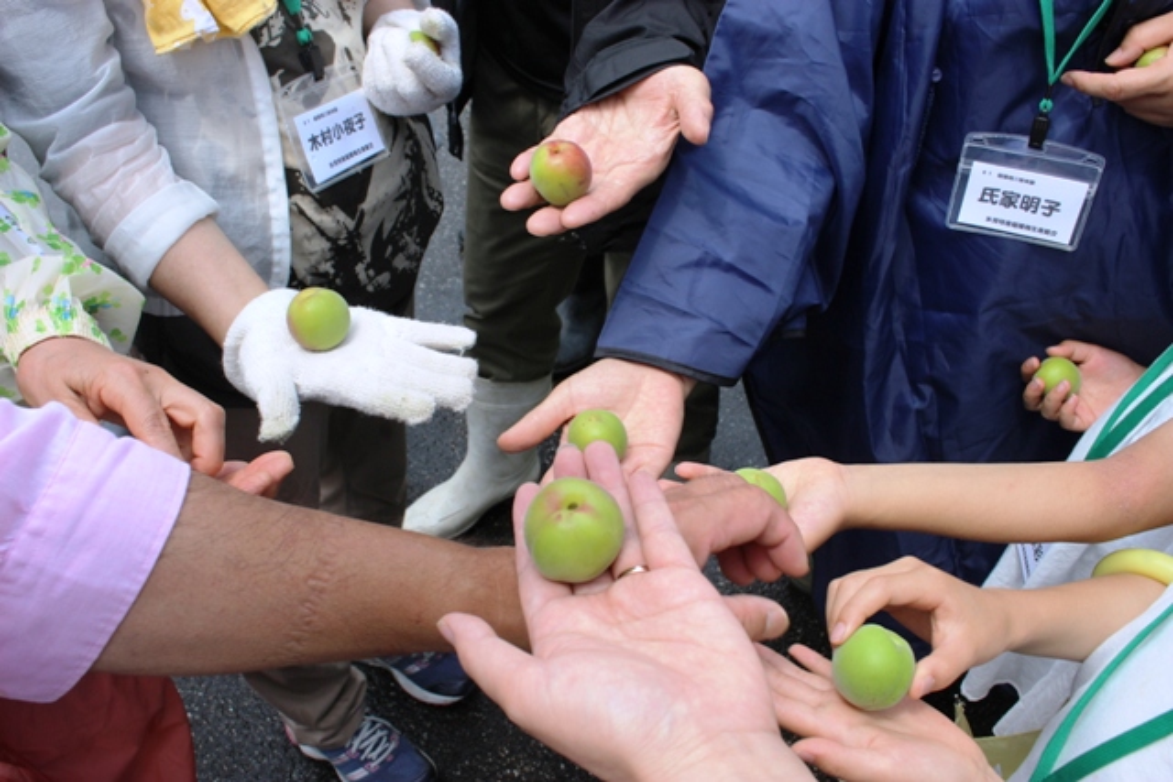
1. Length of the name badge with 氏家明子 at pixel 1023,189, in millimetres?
Somewhere around 95 mm.
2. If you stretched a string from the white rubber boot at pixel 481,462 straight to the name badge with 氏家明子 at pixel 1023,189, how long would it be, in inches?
Roughly 25.2 in in a straight line.
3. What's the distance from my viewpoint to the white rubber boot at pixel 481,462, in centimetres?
134.3 cm.
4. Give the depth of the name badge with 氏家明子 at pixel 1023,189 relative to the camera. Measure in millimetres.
Estimated at 882 mm.
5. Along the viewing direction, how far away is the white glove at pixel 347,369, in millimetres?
About 896 mm from the camera.
